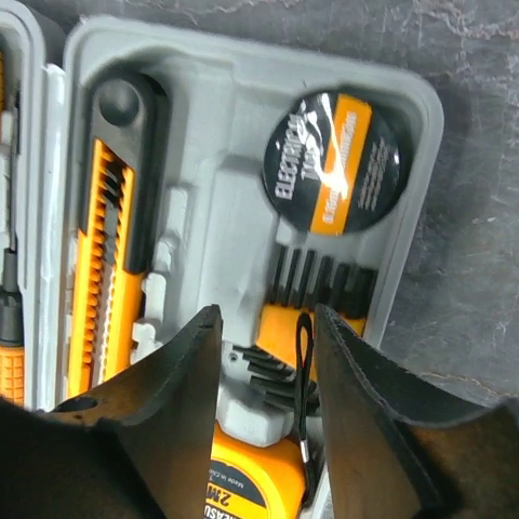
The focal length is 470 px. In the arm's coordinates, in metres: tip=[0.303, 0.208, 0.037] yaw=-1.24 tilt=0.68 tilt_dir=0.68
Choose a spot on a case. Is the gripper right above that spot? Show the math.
Case: at (234, 81)
Spot straight below the gripper: (277, 302)
Error right in the image ≈ -0.015 m
Error up in the image ≈ 0.073 m
Image right, in the arm's axes = (cos(yaw), sin(yaw)) = (cos(-1.24), sin(-1.24)) = (0.325, -0.946)
Image up, in the arm's axes = (-sin(yaw), cos(yaw)) = (0.946, 0.325)
Move = error right * image right + error up * image up = -0.015 * (0.325, -0.946) + 0.073 * (0.946, 0.325) = (0.064, 0.038) m
Target = tip + move = (0.303, 0.208) + (0.064, 0.038) = (0.367, 0.246) m
Distance to move = sqrt(0.064^2 + 0.038^2) = 0.074 m
Lined up (within 0.02 m)? 0.074 >= 0.02, so no
